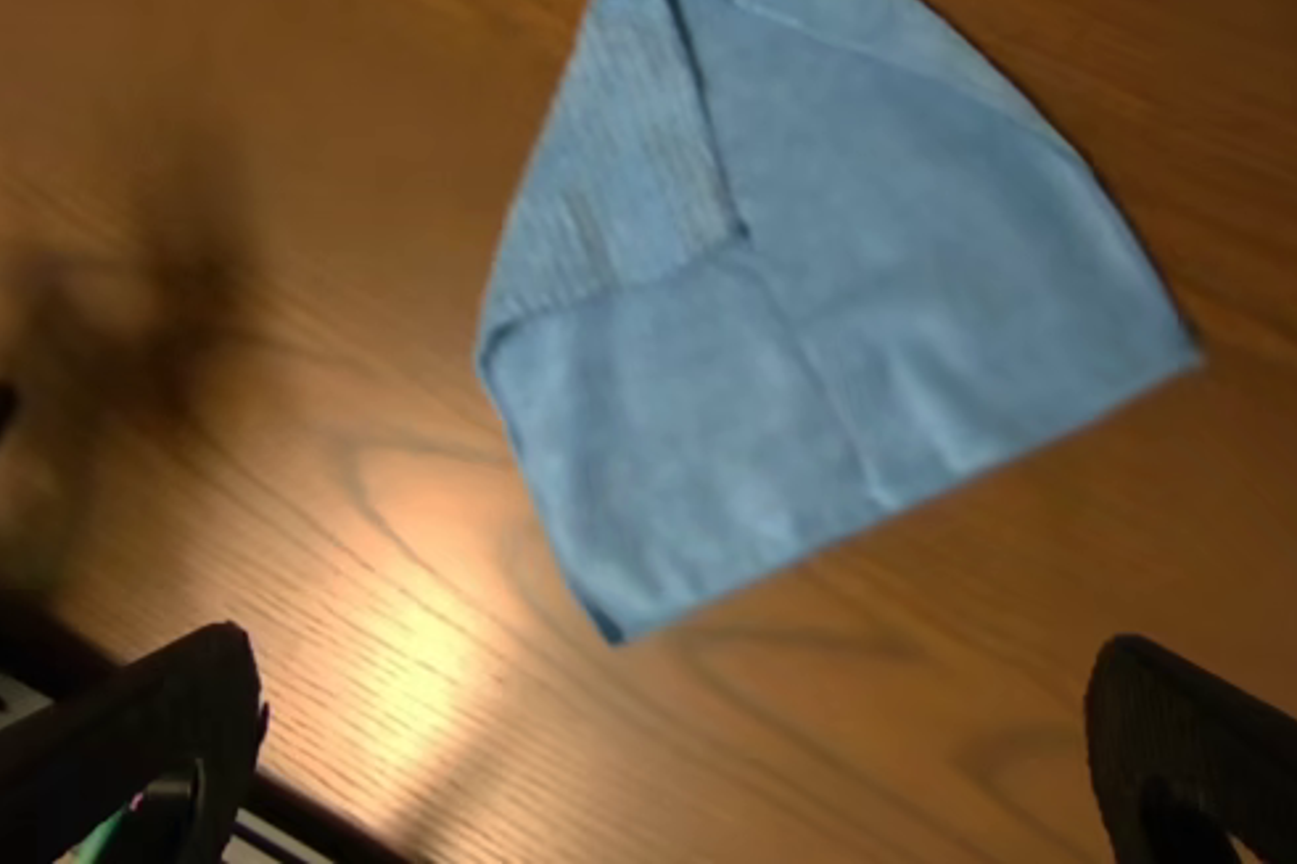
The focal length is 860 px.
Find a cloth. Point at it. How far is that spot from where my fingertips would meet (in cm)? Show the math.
Where the fingertips would meet: at (661, 699), depth ≈ 9.5 cm
Cloth: at (825, 297), depth ≈ 39.5 cm
Forward = object depth - fingertip depth = 39.5 - 9.5 = 30.0 cm
Right of the fingertips ≈ 7.5 cm
Down from the fingertips ≈ -7.5 cm
Distance = sqrt(forward^2 + right^2 + down^2) = sqrt(30.0^2 + 7.5^2 + (-7.5)^2) = 31.8 cm
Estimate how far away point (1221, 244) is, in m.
0.377
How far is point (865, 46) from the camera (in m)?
0.394
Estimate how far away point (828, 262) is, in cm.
39.5
